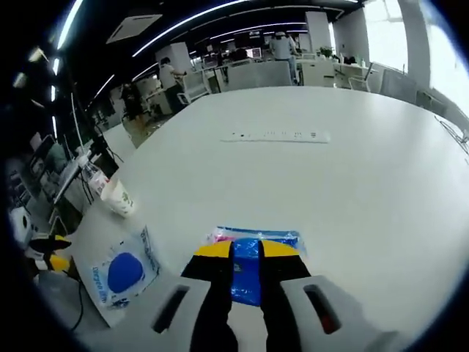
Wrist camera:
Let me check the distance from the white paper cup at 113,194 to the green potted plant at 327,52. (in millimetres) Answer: 3636
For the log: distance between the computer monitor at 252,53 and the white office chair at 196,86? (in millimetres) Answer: 1363
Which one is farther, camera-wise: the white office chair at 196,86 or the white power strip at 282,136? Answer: white office chair
